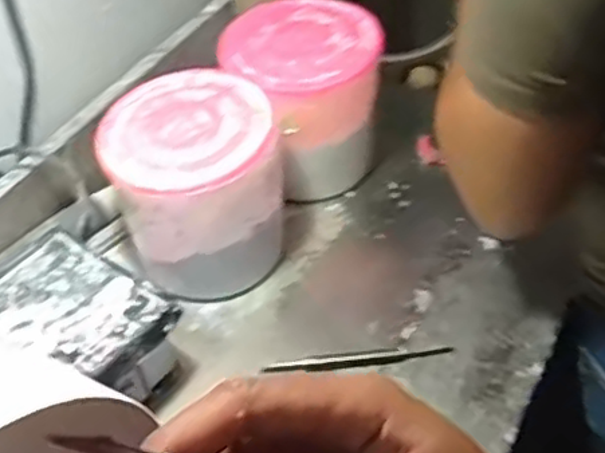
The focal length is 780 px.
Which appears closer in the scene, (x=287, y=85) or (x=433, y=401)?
(x=433, y=401)

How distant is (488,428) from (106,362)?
1.019 ft

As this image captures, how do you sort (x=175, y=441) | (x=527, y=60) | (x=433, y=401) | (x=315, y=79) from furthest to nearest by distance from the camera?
(x=315, y=79) → (x=433, y=401) → (x=527, y=60) → (x=175, y=441)

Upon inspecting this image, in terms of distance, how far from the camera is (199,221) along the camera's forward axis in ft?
2.188

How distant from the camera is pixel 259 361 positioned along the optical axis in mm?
707

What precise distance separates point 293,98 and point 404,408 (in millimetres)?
521

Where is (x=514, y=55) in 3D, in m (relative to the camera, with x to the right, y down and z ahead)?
(0.125, -0.101, 0.458)

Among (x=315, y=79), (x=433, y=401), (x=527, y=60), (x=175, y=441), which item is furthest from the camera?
(x=315, y=79)

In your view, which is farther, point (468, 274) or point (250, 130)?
point (468, 274)

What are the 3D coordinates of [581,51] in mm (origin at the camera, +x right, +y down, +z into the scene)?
(154, -97, 428)

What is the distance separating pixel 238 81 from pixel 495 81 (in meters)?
0.300

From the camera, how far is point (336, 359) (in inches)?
27.23

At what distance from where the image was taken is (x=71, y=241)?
2.285ft

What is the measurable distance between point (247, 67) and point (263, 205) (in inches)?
5.70

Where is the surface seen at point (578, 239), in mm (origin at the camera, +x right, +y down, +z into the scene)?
(231, 11, 650)

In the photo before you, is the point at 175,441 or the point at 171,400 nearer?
the point at 175,441

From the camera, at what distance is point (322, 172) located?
2.657ft

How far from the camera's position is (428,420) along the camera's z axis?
0.258 m

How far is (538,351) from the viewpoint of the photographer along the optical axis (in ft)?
2.230

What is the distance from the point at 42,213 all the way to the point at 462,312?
42.1cm

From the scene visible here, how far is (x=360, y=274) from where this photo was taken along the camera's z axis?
77.6 cm

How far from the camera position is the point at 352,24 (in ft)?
2.551

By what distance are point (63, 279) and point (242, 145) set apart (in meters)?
0.192
